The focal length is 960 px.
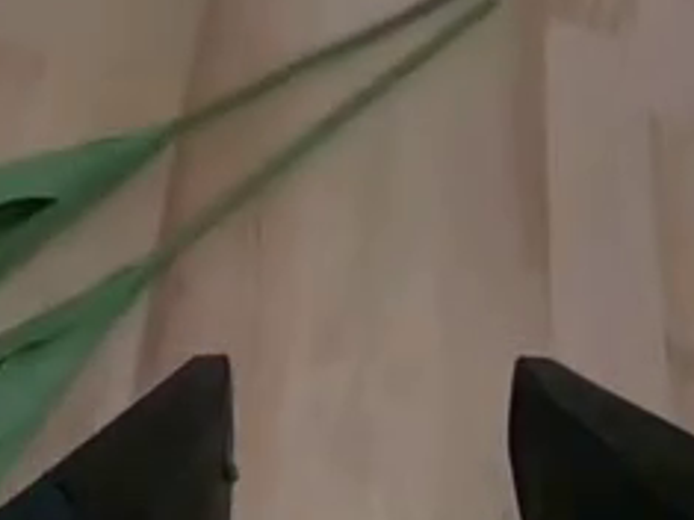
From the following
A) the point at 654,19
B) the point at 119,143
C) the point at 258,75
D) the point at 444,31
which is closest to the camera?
the point at 119,143

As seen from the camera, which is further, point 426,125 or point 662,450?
point 426,125

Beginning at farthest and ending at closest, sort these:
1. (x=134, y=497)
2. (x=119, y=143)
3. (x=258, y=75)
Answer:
(x=258, y=75)
(x=119, y=143)
(x=134, y=497)

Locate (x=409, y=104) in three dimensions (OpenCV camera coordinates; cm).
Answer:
(2.3, -5.8, 35.7)

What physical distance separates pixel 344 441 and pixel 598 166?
15.6 centimetres

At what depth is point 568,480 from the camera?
0.089 meters

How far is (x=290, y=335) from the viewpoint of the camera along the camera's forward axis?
0.999ft

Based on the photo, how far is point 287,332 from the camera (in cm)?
30.5

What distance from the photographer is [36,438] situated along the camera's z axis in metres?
0.265

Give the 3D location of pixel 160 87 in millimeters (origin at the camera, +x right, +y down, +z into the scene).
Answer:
(-64, -59, 325)

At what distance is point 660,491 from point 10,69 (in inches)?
11.08

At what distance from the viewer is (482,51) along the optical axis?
380 mm

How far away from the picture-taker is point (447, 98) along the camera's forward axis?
365 mm

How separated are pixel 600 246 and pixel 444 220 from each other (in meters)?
0.063

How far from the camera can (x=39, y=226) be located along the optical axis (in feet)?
0.953

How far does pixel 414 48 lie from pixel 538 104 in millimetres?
54

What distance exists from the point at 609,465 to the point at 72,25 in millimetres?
285

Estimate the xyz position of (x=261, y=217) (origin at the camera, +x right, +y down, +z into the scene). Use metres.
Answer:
(-0.029, -0.014, 0.318)

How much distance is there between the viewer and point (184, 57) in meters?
0.332

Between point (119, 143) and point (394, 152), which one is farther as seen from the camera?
point (394, 152)

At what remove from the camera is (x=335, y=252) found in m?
0.322

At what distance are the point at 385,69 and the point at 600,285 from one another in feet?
0.369

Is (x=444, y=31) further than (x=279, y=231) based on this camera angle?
Yes
